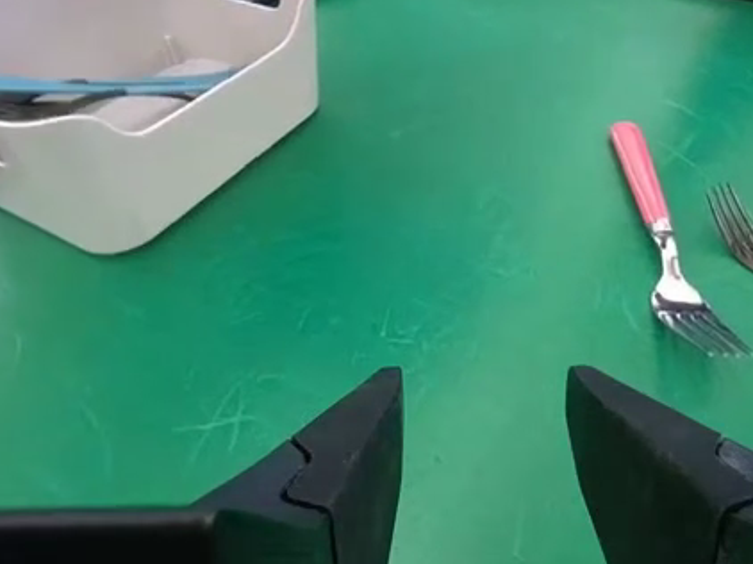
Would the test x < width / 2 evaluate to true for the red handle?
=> No.
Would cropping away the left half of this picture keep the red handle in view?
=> Yes.
